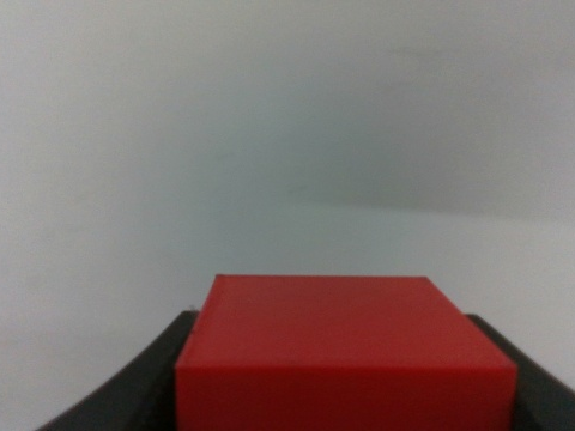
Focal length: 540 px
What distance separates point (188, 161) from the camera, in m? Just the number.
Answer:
0.20
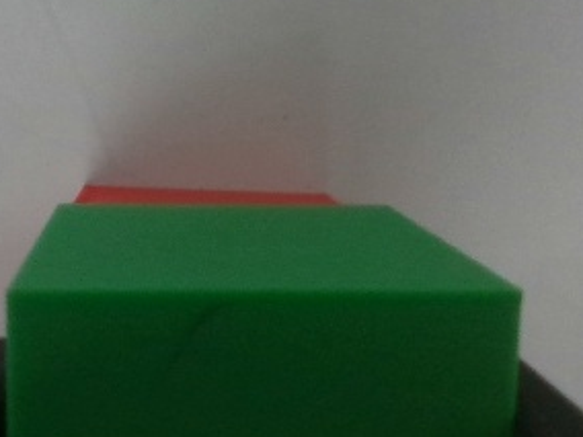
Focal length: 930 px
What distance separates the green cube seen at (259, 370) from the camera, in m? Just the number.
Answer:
0.10
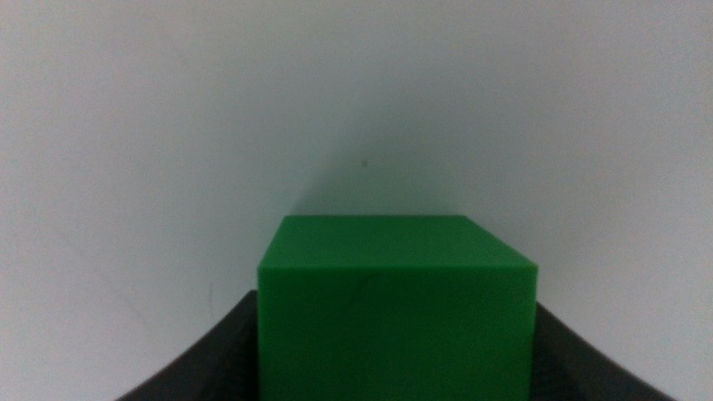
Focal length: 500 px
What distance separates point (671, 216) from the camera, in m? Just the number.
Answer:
0.15
